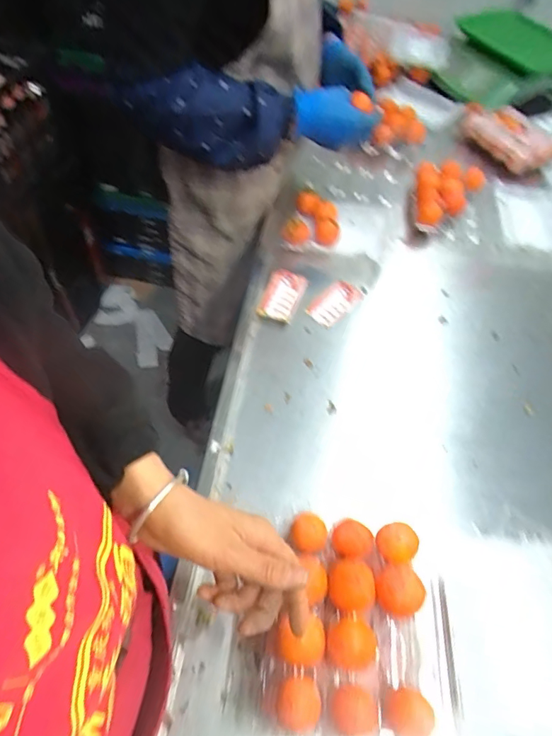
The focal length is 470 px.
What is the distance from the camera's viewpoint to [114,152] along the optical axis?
1.29m

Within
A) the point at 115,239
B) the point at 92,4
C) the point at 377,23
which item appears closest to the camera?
the point at 92,4

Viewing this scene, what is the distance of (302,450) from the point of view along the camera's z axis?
0.62 metres

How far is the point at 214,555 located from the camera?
0.33 meters

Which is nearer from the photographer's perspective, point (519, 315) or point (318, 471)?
point (318, 471)

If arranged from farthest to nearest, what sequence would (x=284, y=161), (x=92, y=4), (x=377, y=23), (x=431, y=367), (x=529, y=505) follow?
(x=377, y=23) → (x=92, y=4) → (x=284, y=161) → (x=431, y=367) → (x=529, y=505)

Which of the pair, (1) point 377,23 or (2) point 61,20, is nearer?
(2) point 61,20

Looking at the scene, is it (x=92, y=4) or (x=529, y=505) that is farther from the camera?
(x=92, y=4)

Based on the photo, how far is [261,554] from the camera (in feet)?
1.14

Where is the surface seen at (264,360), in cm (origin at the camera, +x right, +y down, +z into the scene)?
(-1.7, -1.0, 67.7)

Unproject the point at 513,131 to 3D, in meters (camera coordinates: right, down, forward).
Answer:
(0.486, -0.483, 0.965)

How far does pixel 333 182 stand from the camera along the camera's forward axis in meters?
0.89

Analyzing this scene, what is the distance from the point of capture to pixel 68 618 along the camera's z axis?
21.4cm

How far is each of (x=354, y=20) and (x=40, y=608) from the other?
4.519 ft

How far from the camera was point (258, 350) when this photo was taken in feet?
2.25

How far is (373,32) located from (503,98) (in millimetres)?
360

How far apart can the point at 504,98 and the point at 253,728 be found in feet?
4.43

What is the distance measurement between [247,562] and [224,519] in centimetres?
3.5

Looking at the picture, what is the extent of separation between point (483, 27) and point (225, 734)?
1.36 m

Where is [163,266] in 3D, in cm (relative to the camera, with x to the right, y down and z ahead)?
(-40.9, -36.6, 168.2)

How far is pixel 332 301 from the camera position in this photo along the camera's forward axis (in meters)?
0.76

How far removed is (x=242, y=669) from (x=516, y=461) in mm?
426

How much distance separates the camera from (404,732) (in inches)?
15.54
